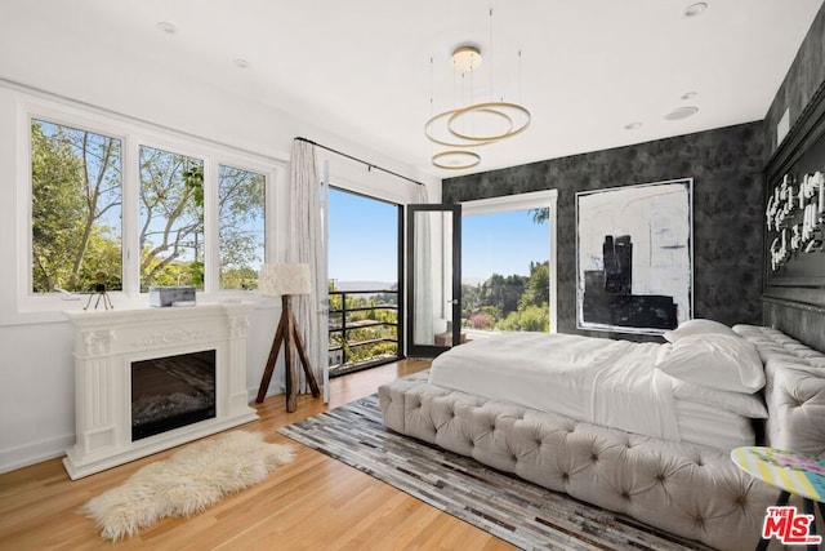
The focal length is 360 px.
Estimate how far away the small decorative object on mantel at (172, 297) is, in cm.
280.3
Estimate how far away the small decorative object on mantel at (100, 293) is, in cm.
261.1
